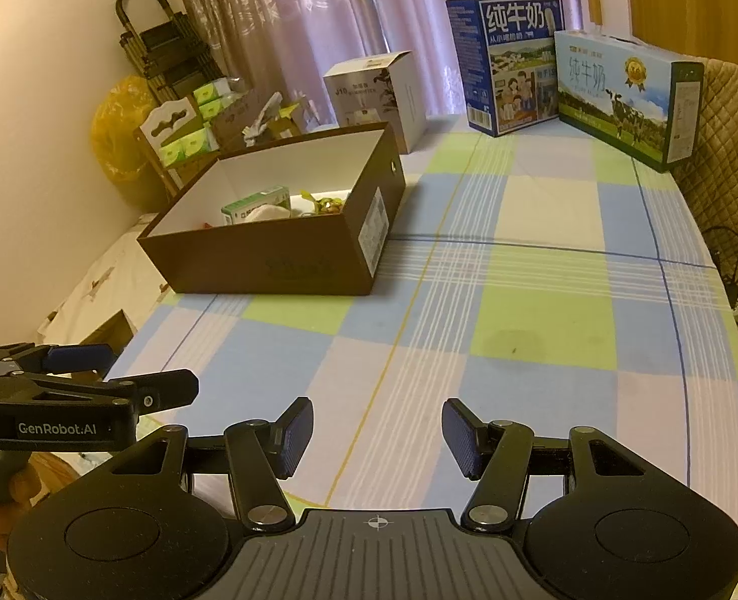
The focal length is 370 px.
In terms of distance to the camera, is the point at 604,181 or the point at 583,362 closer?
the point at 583,362

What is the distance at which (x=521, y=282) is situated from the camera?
0.388 meters

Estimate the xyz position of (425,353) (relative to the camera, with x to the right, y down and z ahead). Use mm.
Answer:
(54, 51, 355)

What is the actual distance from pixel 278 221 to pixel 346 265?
0.086m

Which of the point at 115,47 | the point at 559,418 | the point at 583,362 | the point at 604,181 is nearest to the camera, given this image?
the point at 559,418

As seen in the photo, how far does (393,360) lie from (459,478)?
0.133 m

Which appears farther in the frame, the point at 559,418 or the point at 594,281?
the point at 594,281

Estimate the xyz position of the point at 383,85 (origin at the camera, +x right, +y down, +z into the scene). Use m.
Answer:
(0.023, -0.363, 0.566)

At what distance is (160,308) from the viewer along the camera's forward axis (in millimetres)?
527

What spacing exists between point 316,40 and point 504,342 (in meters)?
1.719

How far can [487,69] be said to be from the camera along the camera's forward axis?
0.542 metres

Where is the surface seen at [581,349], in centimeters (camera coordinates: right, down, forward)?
(19.7, 4.5, 30.9)

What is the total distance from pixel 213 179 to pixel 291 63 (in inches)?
53.91

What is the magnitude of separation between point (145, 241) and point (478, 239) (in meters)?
0.455

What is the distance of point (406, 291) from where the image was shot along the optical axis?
1.381 ft

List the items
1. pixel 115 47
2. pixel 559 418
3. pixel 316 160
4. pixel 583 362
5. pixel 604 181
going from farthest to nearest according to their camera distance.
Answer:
pixel 115 47
pixel 316 160
pixel 604 181
pixel 583 362
pixel 559 418

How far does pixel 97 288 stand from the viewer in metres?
1.262

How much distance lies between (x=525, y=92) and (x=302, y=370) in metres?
0.629

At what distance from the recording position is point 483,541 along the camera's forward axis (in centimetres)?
4.8

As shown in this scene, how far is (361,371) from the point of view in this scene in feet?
1.181

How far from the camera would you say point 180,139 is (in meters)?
1.163

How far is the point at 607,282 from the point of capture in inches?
13.93
